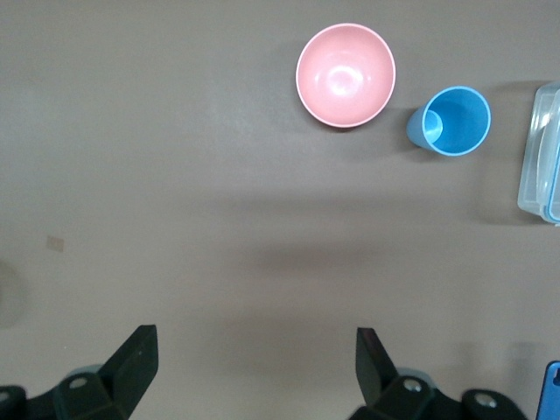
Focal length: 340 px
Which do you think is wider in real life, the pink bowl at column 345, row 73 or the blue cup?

The pink bowl.

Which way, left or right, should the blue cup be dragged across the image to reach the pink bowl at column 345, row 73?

Left.

